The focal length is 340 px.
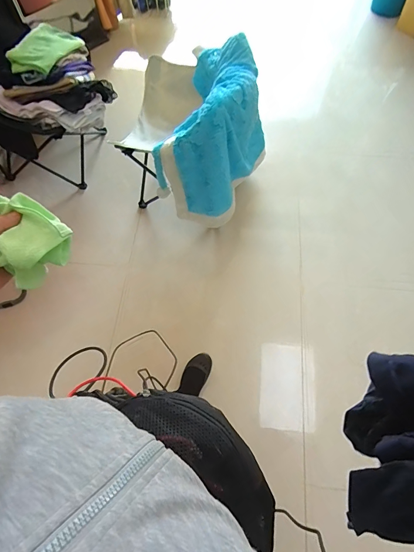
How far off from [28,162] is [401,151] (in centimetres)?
222.6

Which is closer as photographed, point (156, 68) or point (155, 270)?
point (156, 68)

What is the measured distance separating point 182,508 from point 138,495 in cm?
3.2

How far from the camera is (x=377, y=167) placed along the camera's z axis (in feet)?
7.05

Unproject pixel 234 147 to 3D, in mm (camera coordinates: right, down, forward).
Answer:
(105, -485, 1277)

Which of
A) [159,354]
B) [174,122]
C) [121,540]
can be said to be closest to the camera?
[121,540]

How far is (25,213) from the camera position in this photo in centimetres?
39.8

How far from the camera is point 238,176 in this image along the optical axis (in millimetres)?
1507

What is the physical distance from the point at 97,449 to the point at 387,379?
0.41 metres

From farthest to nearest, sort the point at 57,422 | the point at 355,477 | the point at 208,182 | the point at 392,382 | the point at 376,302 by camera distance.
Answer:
the point at 376,302 > the point at 208,182 > the point at 392,382 > the point at 355,477 > the point at 57,422

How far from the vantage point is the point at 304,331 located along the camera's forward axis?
185.9 centimetres

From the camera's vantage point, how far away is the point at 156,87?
1469 mm

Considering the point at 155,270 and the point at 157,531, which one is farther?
the point at 155,270

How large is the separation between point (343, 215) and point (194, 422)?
217.0 centimetres

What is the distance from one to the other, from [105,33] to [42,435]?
282.3 cm

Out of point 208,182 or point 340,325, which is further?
point 340,325

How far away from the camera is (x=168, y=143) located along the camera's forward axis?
1.19 metres

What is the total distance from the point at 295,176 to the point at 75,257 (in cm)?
150.7

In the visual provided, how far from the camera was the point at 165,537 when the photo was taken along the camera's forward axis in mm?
193

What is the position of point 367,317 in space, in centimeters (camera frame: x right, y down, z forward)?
(79.7, 20.8, 167.7)

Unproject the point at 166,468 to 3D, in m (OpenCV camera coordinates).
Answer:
(-0.029, 0.137, 0.240)

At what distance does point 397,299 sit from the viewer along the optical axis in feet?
5.29

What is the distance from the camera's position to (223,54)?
129.2 cm
